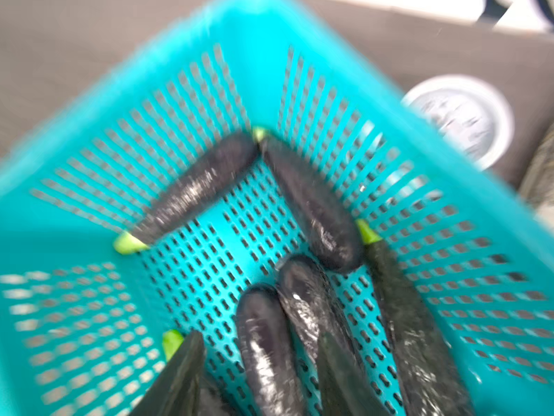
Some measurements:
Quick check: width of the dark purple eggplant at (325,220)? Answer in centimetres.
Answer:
3.7
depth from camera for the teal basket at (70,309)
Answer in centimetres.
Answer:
16.3
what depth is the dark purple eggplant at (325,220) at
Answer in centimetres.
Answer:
18.4
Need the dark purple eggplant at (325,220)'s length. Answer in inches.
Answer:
4.5
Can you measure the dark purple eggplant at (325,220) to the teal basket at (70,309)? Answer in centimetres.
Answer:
19.1
